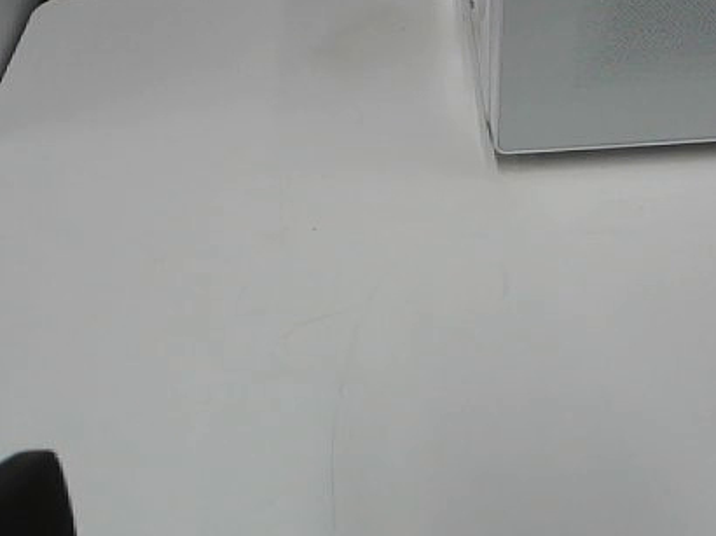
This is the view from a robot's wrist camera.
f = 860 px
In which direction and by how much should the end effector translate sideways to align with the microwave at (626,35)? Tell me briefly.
Probably 11.7 cm right.
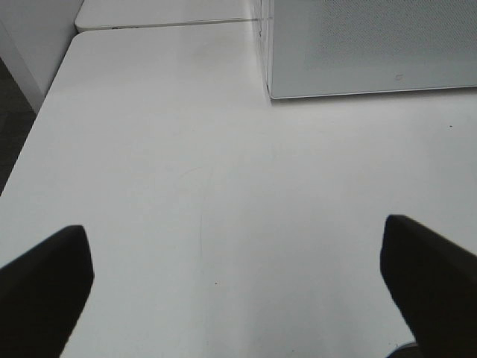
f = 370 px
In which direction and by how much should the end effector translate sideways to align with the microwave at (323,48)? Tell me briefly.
Probably 11.4 cm right.
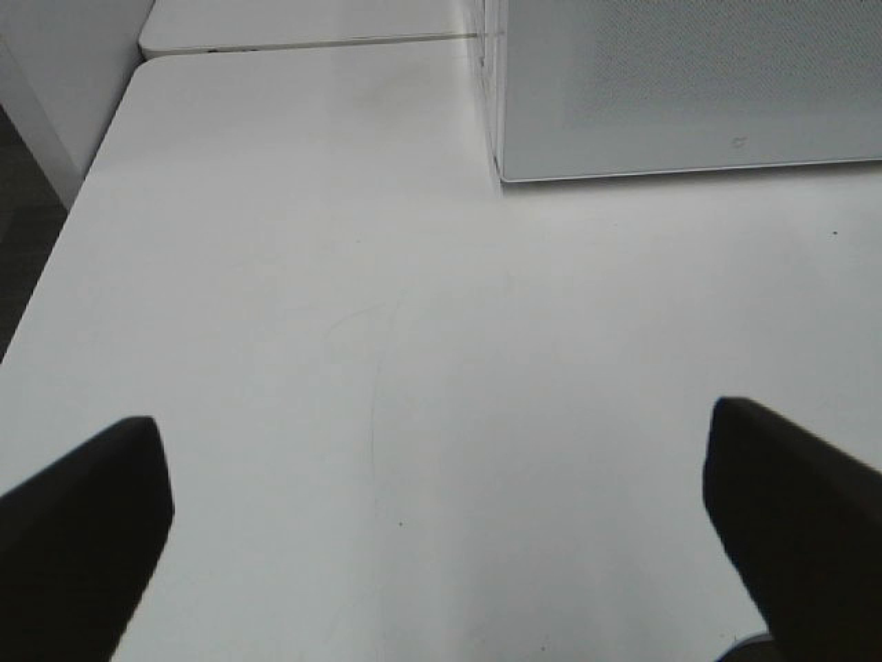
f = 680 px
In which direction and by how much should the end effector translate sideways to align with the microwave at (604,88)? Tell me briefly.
Probably 11.7 cm right.
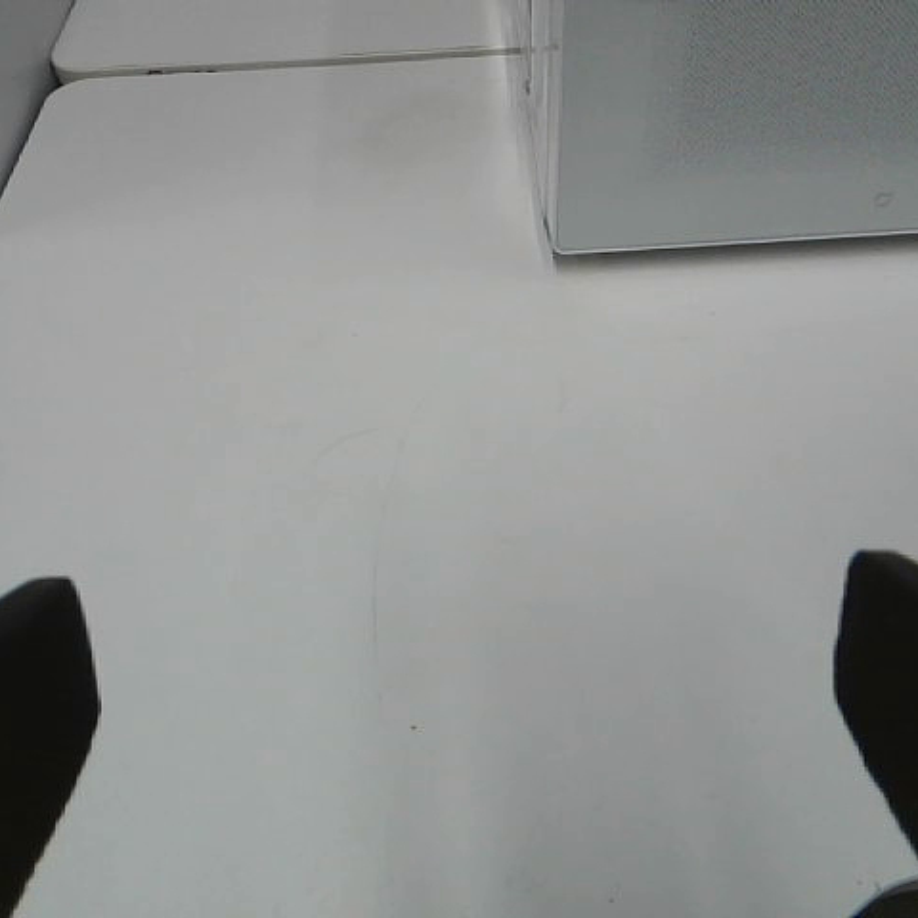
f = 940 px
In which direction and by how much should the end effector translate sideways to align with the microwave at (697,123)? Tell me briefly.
Probably 11.8 cm right.
